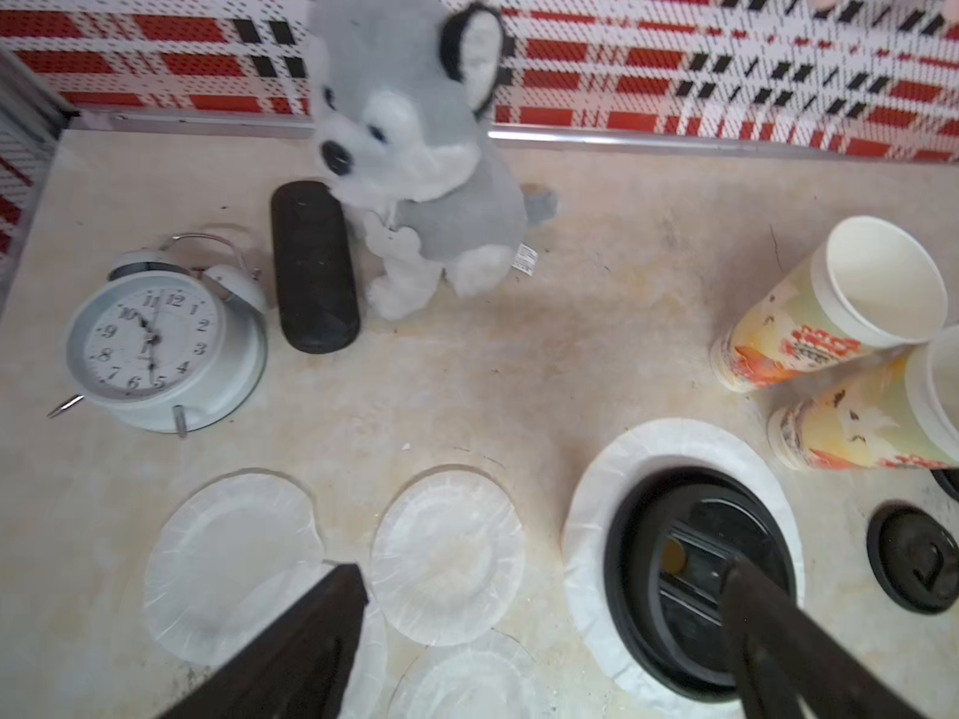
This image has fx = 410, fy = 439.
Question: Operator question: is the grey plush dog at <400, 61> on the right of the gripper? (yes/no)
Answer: No.

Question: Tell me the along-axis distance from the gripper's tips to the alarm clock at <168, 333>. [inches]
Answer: Close to 9 in.

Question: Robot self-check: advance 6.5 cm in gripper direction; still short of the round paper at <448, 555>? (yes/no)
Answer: Yes.

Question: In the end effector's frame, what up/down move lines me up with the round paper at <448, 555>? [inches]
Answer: The up/down offset of the round paper at <448, 555> from the tool axis, in the gripper frame, is 8 in down.

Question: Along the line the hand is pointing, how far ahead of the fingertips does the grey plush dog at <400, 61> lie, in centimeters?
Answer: The grey plush dog at <400, 61> is 19 cm ahead.

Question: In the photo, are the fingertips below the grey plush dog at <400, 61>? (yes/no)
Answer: Yes.

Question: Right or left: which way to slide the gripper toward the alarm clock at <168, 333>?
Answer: My answer: left.

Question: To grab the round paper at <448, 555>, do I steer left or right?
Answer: I'd say left.

